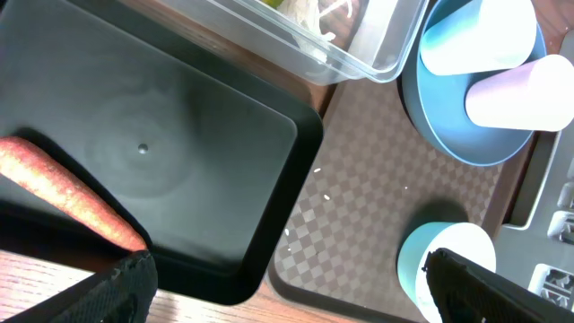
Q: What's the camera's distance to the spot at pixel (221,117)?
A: 270mm.
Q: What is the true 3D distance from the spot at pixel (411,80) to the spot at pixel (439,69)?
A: 59mm.
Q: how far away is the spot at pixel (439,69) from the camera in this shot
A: 334mm.
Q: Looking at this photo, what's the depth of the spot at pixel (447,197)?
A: 371mm.
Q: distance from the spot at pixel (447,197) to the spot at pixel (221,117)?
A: 297mm.
